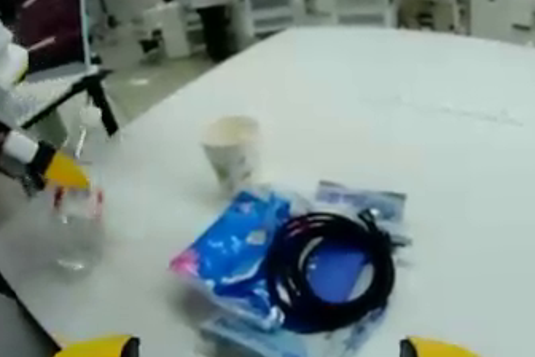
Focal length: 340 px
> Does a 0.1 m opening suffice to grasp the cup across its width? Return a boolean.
True
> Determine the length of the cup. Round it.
Roughly 0.09 m
